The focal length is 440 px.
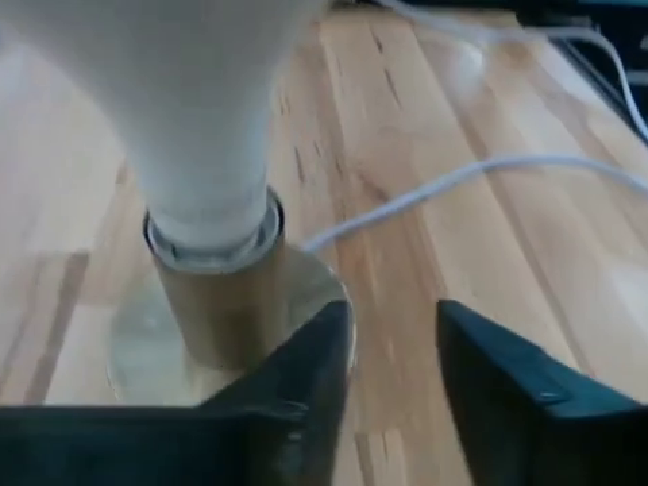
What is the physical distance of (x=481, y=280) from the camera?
0.722 ft

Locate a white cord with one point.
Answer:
[517, 161]

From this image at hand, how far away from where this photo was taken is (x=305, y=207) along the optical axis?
249 millimetres

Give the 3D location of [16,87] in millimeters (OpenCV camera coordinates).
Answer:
(-210, -107, 314)

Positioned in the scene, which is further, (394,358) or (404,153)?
(404,153)

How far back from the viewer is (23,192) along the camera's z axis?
0.810 ft

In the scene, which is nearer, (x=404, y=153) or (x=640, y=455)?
(x=640, y=455)

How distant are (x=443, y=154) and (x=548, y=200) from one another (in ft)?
0.240

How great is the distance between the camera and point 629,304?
0.213 meters

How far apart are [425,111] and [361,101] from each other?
49 millimetres

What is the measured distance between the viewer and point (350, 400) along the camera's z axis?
0.176m

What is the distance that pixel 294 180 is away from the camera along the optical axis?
0.866ft

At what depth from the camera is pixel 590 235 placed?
24.4 centimetres

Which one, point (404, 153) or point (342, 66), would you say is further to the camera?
point (342, 66)

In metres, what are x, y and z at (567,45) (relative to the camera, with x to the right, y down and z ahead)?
(0.243, -0.198, 0.418)

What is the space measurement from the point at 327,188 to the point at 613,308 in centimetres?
16.7

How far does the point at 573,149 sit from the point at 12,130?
1.215ft

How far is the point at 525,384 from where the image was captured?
63mm
